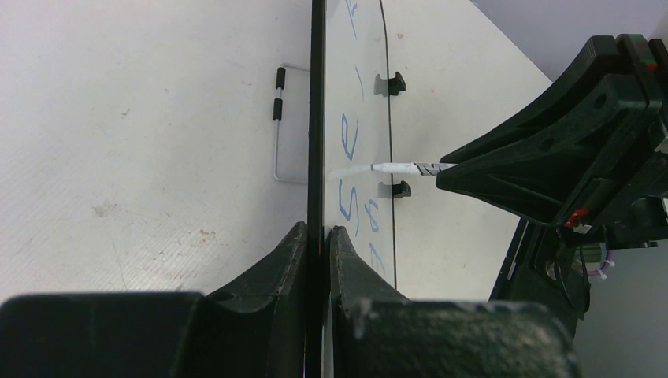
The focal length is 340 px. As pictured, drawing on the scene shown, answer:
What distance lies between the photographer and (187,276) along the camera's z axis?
340 mm

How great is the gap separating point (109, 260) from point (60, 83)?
0.18 meters

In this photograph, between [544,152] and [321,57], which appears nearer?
[321,57]

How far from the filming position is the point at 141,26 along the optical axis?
0.38 meters

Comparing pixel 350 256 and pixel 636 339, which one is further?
pixel 636 339

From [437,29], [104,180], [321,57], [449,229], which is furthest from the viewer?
[437,29]

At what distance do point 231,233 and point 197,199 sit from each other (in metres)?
0.05

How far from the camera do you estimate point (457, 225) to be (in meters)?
0.47

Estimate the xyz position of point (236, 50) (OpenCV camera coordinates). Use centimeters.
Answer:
(-11.6, -17.4, 41.1)

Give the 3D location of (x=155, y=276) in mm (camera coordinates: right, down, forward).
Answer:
(-172, 81, 329)

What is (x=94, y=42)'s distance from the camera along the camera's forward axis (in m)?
0.35

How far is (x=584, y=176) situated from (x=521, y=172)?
34 millimetres

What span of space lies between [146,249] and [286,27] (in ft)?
1.04

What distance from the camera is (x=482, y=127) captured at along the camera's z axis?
53.5 centimetres

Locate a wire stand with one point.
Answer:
(276, 134)

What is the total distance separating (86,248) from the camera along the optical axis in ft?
1.03

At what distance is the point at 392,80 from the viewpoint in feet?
1.50

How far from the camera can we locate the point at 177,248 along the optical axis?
34.2 centimetres
